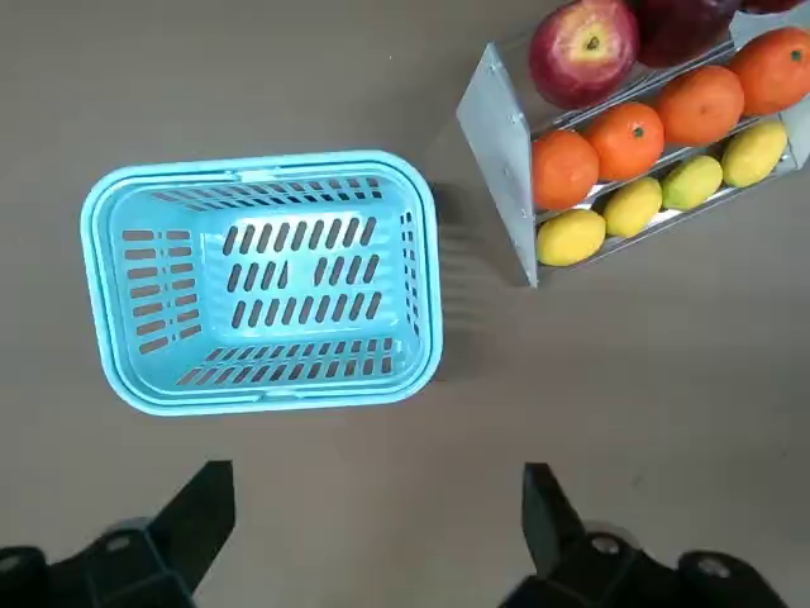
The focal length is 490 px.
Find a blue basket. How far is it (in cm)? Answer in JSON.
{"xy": [260, 284], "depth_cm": 62.7}
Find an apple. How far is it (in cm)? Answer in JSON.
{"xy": [584, 50], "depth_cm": 35.1}
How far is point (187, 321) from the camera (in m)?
0.583
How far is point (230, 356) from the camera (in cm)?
58.2
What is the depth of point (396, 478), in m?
0.669
